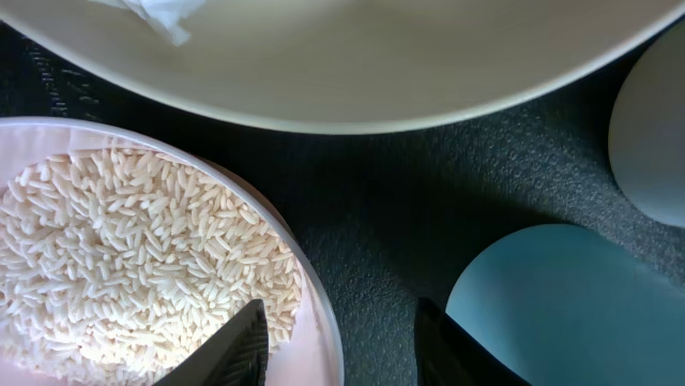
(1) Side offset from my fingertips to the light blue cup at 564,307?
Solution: 62 mm right
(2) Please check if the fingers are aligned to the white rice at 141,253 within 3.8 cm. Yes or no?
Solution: No
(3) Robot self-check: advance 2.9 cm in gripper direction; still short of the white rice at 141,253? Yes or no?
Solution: No
